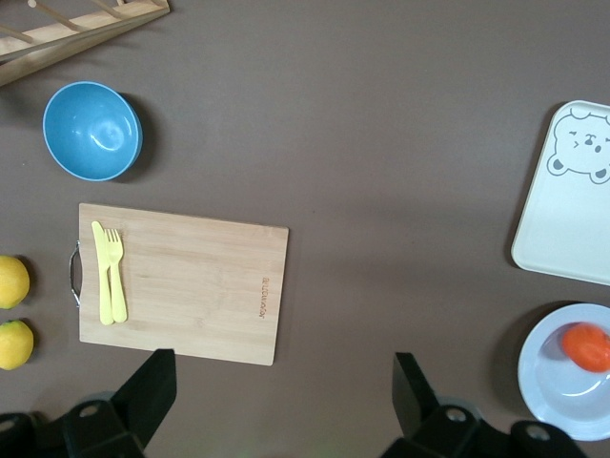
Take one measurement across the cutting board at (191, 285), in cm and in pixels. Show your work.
True span ~ 32.5 cm
Endpoints: (82, 272), (280, 297)
Span in the image = sqrt((280 - 82)**2 + (297 - 272)**2) = 200 px
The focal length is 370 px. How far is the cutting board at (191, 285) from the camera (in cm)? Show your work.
Depth = focal length * true span / span in the image = 370 * 32.5 / 200 = 60.1 cm
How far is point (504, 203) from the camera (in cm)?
58.3
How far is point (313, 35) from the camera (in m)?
0.535
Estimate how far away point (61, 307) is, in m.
0.618
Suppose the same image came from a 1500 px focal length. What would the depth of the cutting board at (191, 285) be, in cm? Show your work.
Depth = focal length * true span / span in the image = 1500 * 32.5 / 200 = 243.8 cm
